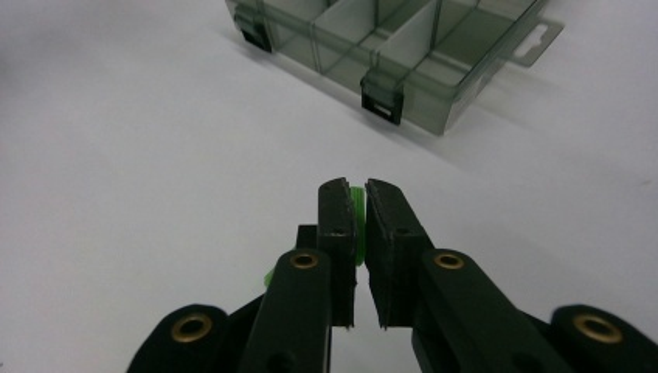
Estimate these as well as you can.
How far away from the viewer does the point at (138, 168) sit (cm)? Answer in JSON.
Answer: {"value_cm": 21.3}
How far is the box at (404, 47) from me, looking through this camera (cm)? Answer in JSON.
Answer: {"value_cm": 20.2}
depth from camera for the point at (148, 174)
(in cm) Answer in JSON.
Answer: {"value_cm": 21.0}
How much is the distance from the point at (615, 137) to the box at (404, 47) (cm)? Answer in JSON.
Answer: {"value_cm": 12.7}
